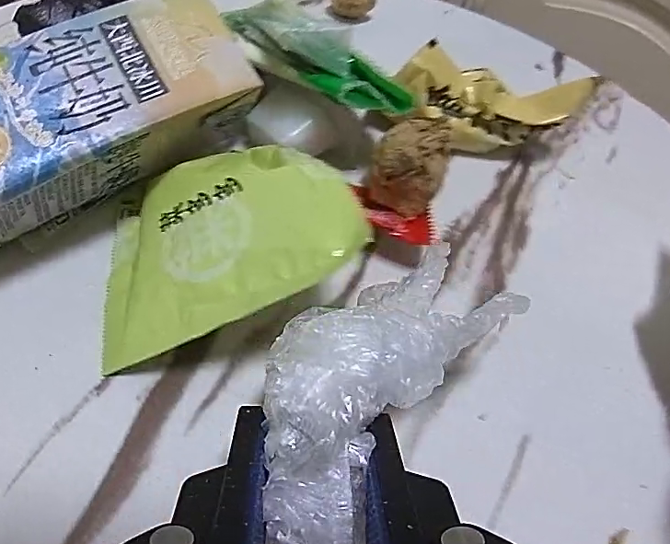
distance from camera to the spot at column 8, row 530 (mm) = 162
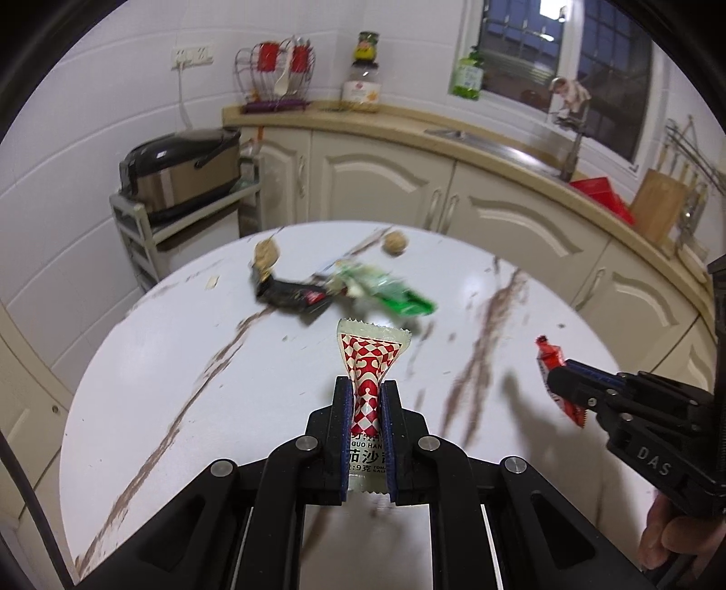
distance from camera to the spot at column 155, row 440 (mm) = 156
